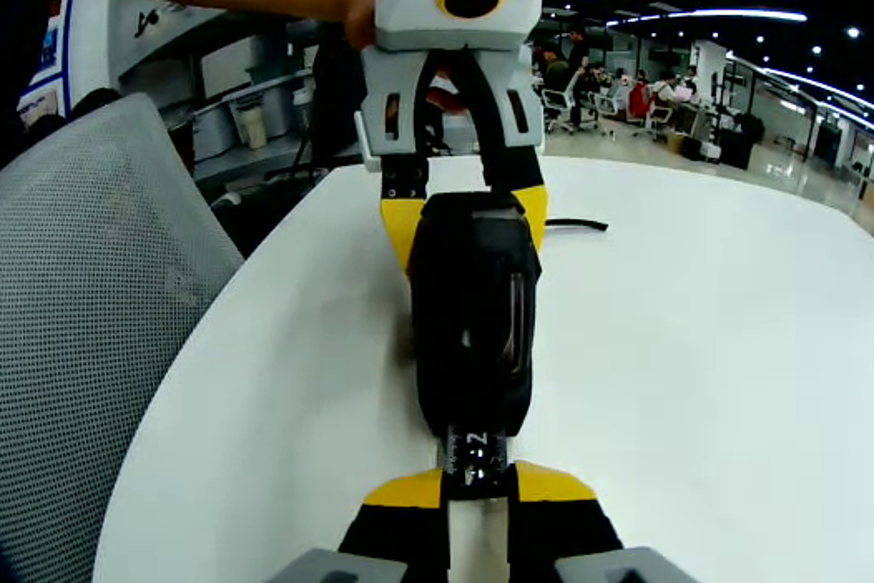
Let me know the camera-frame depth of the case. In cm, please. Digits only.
11
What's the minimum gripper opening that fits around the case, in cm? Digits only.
4
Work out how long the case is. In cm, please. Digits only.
9
